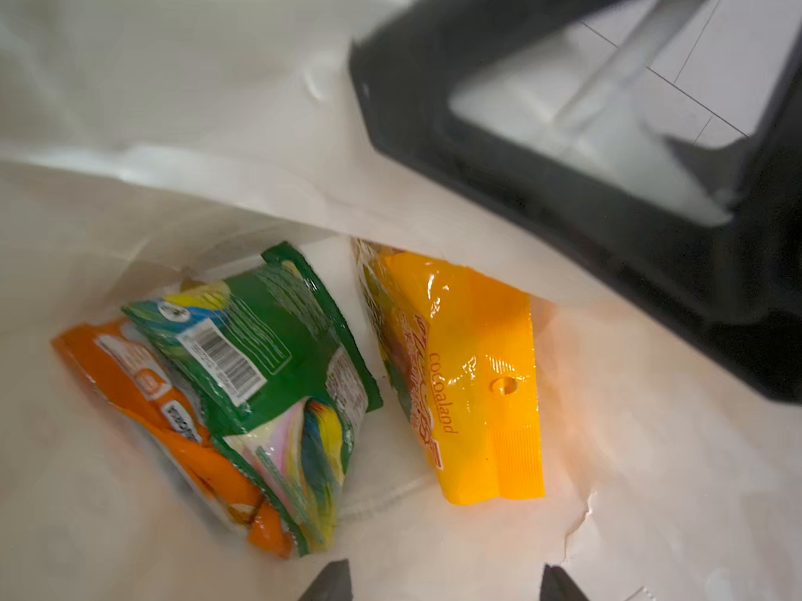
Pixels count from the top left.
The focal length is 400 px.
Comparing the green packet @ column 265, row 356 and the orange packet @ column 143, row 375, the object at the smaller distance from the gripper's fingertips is the green packet.
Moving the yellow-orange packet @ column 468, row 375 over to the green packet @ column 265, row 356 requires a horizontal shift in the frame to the left.
